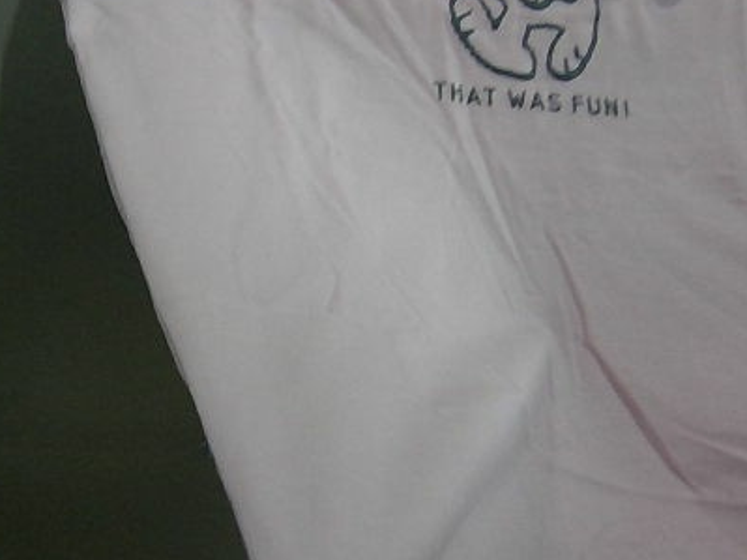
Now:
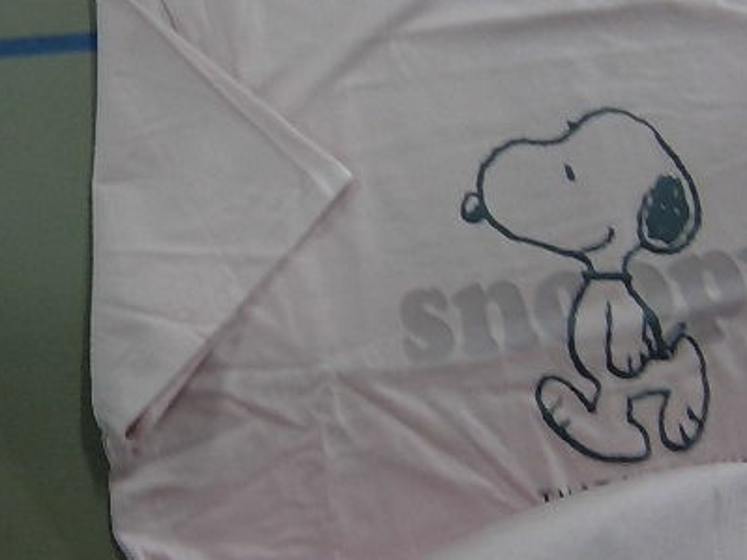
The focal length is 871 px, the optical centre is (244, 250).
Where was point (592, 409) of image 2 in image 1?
[495, 26]
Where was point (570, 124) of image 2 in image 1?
out of view
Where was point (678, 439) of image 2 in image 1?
[561, 69]
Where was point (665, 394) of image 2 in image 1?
[560, 30]
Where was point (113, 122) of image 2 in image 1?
out of view
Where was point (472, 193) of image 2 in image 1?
out of view
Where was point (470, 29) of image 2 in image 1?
out of view
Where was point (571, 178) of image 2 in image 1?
out of view
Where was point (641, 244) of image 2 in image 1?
out of view
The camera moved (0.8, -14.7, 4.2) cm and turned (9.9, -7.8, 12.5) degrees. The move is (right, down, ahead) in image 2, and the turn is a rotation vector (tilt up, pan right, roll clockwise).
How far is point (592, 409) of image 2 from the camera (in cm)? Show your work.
In image 1: (495, 26)
Lens distortion: small
Corrected for the turn = (495, 26) rotated by (-9.9, 7.8, -12.5) degrees = (577, 112)
Disparity in y = 112 − 409 = -297 px
Pixels from centre = 112 − 250 = -138 px
Depth = (focal length × move down − pixels from centre × move ahead) ÷ disparity = (871 × (-14.7) − (-138) × 4.2) ÷ (-297) = (-12803.7 − (-579.6)) ÷ (-297) = -12224.1 ÷ (-297) = 41.2 cm
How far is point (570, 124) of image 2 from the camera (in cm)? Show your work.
In image 1: out of view, so can't triangulate
Depth by eye ≈ 44.1 cm
